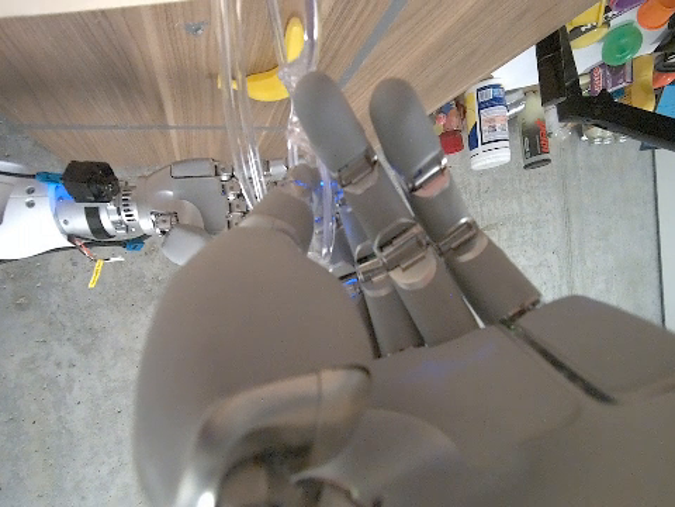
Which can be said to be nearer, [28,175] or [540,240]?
[28,175]

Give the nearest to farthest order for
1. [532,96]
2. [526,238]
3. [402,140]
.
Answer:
1. [402,140]
2. [532,96]
3. [526,238]

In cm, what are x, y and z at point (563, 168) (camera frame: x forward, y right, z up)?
(140.4, 99.1, 34.1)

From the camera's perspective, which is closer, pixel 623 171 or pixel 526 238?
pixel 526 238

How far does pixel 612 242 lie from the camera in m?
1.551

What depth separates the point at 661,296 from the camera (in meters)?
1.734

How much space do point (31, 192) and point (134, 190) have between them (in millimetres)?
89

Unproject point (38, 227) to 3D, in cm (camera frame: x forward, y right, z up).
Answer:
(31.2, -30.2, 2.4)

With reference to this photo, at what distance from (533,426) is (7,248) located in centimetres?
45.5

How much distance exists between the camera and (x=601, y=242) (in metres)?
1.509

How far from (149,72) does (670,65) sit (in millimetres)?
1359

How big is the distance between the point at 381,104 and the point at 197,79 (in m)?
0.430

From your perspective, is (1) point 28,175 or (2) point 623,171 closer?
(1) point 28,175

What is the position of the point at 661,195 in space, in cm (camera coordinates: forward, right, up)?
(171.4, 173.7, 28.4)

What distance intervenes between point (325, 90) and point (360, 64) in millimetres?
417

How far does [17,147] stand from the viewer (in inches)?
26.03

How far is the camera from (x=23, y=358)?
25.05 inches

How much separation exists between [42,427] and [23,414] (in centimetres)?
4.4

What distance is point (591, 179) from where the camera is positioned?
4.887 ft

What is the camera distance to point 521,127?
3.435 ft

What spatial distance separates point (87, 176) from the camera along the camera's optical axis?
0.966 ft

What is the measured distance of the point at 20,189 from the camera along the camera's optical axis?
30.7cm

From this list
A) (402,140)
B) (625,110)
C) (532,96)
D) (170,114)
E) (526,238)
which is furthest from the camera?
(526,238)
